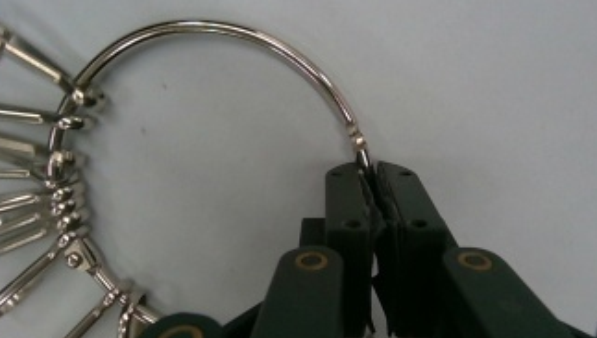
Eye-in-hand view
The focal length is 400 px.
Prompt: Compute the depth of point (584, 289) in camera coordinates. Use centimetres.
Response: 10.7 cm

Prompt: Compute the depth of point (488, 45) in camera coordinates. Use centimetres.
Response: 9.8 cm

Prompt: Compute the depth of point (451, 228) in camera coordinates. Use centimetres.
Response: 10.8 cm

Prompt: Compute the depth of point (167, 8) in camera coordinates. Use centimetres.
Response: 10.6 cm

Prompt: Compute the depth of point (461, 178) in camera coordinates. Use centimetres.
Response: 10.5 cm

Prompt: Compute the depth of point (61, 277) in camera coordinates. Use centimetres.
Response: 12.3 cm

